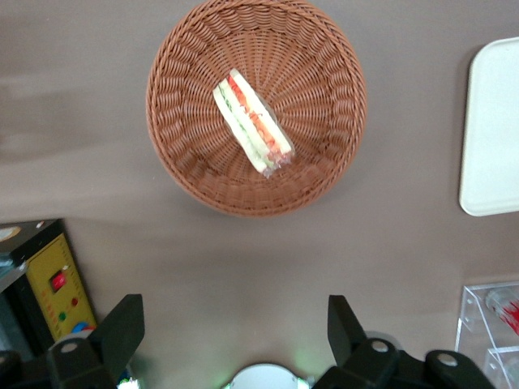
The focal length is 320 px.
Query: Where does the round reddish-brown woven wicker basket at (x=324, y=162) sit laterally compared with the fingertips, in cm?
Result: right: 10.7
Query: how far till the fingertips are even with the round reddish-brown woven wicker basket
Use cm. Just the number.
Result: 31.3
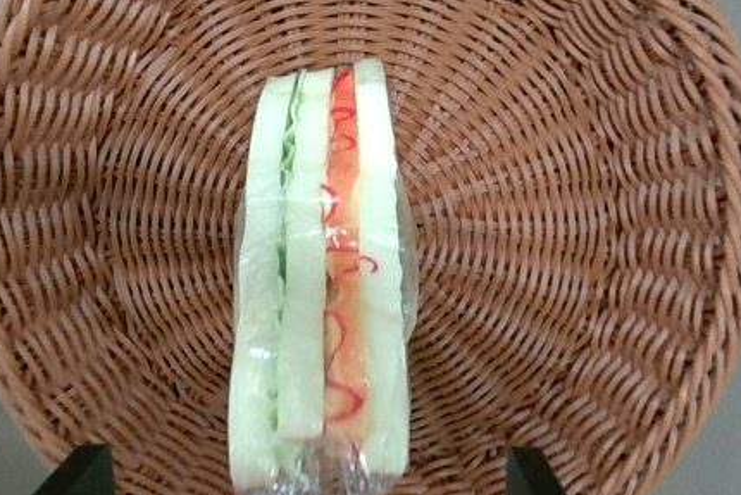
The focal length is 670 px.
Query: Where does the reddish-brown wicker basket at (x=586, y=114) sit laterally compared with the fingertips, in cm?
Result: right: 10.2
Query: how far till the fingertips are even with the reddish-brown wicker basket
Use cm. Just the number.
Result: 12.0
